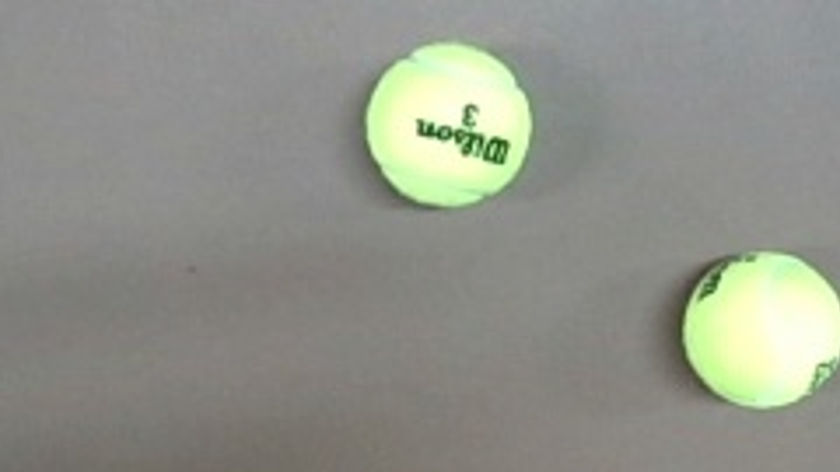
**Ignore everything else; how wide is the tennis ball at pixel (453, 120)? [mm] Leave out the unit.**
68

